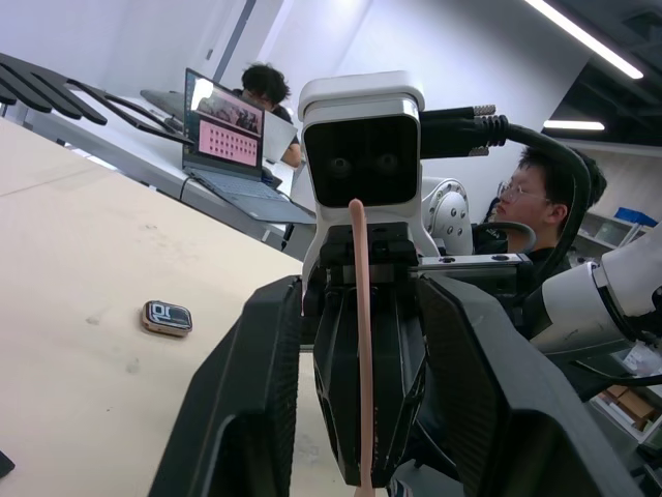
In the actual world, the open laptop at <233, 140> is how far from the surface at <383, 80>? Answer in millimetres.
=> roughly 980mm
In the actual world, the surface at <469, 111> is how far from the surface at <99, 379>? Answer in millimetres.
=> roughly 262mm
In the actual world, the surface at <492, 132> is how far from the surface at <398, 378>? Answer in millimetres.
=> roughly 98mm
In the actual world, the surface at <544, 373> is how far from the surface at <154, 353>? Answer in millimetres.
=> roughly 300mm
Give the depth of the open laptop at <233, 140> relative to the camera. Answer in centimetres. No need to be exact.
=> It's roughly 106cm from the lens.
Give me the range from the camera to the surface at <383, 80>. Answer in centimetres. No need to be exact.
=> Estimated at 14cm.
